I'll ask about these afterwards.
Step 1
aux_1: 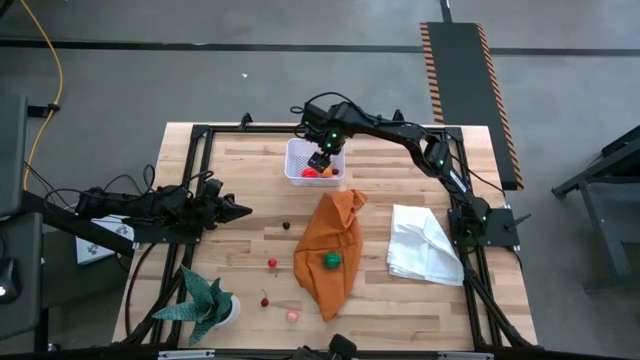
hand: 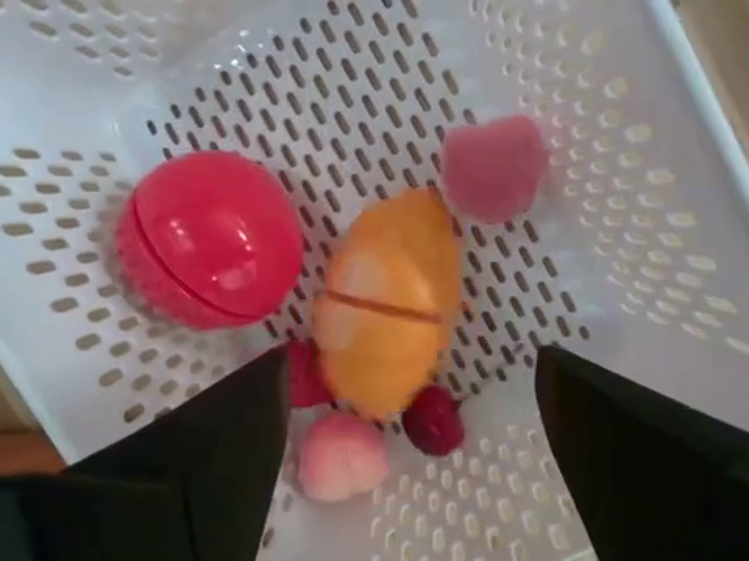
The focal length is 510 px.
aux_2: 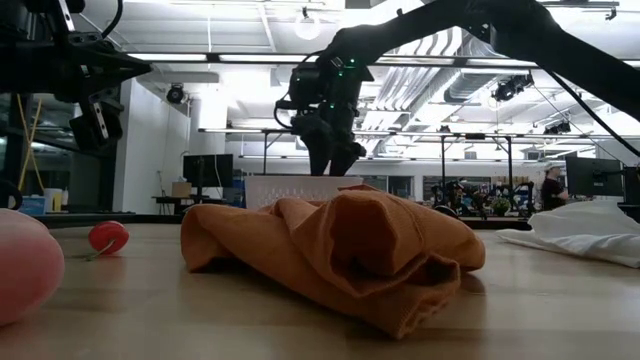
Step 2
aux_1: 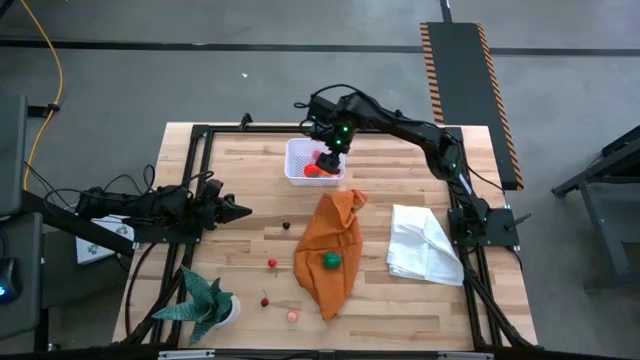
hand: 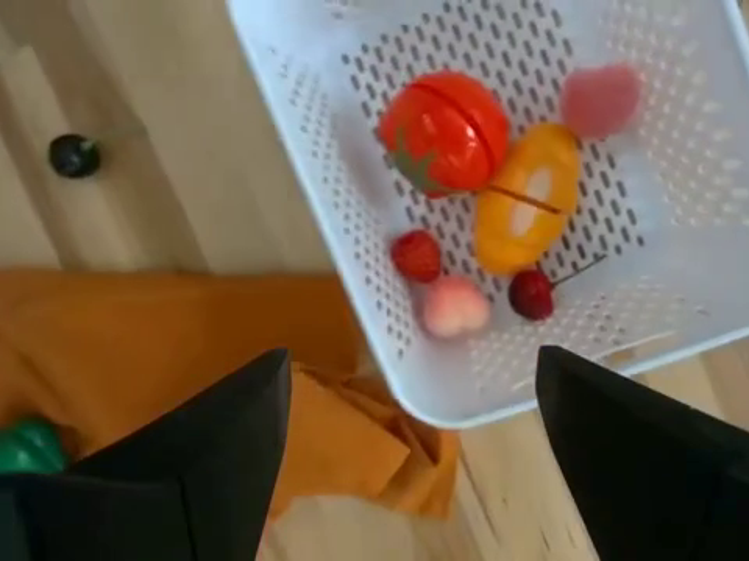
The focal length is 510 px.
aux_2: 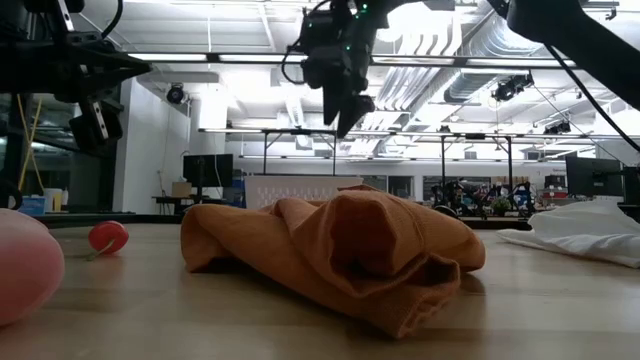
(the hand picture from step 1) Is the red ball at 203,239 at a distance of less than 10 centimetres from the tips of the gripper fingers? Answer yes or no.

Yes.

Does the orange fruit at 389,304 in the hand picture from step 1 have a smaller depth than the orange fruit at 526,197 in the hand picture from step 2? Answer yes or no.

Yes.

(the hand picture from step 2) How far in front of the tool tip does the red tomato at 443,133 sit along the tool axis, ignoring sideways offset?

About 11.7 centimetres.

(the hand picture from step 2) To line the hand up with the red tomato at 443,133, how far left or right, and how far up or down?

Right 1.8 centimetres; up 3.9 centimetres.

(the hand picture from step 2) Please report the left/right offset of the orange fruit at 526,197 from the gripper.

Right 5.5 centimetres.

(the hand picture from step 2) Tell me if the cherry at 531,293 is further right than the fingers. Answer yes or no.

Yes.

